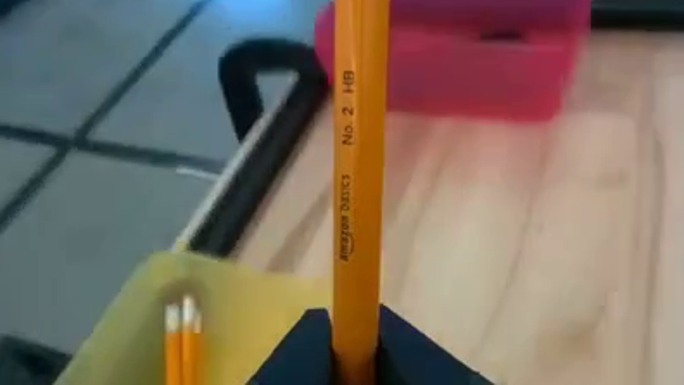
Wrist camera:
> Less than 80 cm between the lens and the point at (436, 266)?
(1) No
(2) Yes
(2) Yes
